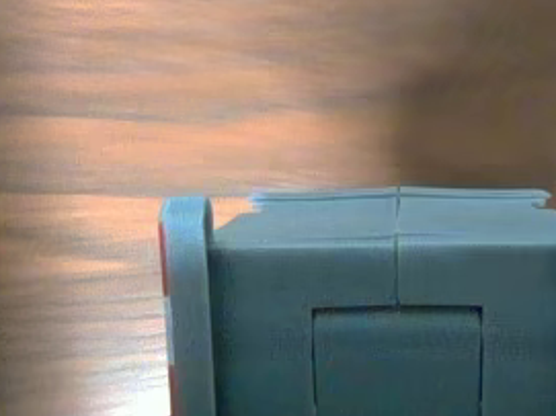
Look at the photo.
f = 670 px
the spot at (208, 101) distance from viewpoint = 223 mm
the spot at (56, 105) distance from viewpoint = 233 mm
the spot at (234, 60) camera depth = 221 mm
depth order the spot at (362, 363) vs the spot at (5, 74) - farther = The spot at (5, 74)
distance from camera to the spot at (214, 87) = 222 mm
